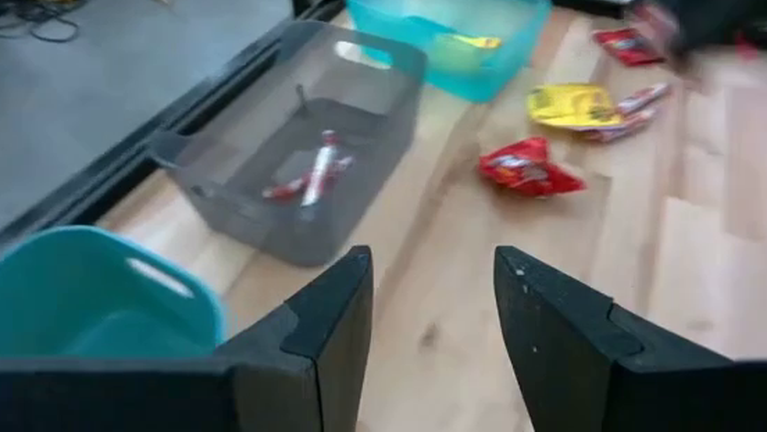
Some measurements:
Query: Would a person carrying the red candy packet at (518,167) over to the teal bin at (79,295) have to move it toward the right or the left side of the photo? Answer in JSON.
Result: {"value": "left"}
Query: Toward the red candy packet in the image: is the teal bin at (79,295) moved up or down? Answer in JSON.
Result: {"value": "up"}
Query: fingertips past the red candy packet after moving the gripper 30 centimetres forward? Answer in JSON.
Result: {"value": true}
